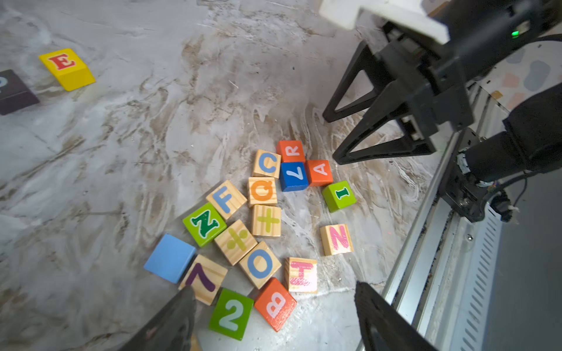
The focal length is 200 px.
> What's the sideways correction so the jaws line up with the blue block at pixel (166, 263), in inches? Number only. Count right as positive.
-3.6
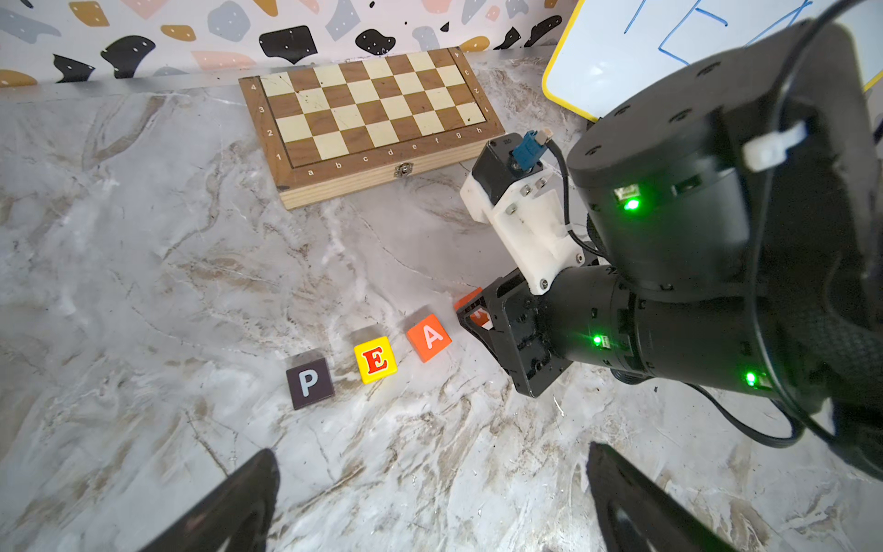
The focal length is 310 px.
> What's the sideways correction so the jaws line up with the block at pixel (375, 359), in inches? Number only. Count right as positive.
-1.9
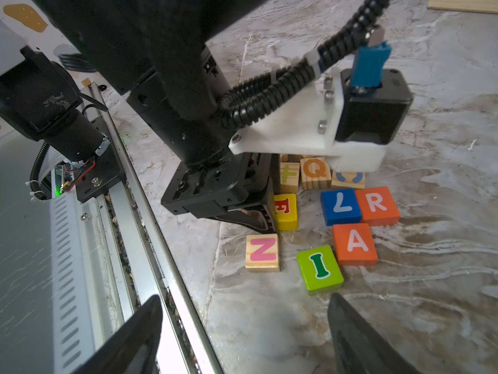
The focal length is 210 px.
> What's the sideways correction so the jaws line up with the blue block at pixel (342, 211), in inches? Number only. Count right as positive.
3.4
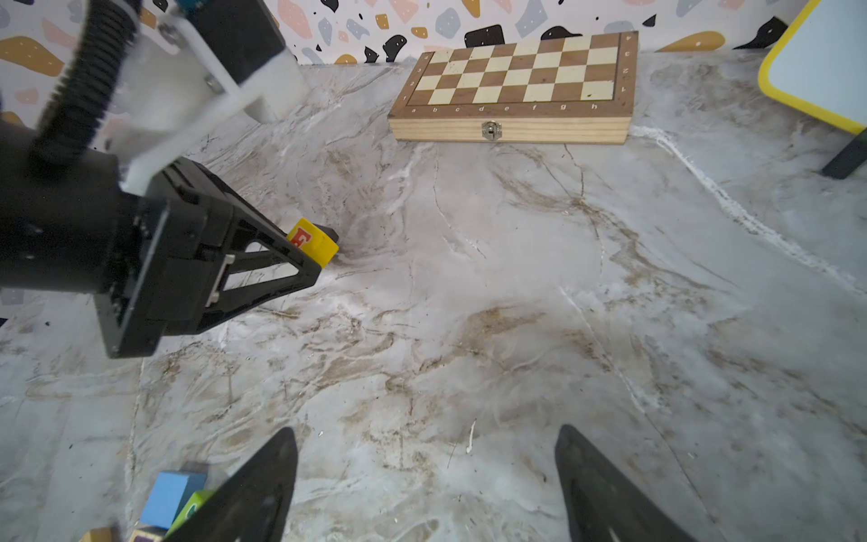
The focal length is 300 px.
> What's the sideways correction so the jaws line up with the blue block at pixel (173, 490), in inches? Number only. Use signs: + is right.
-7.2
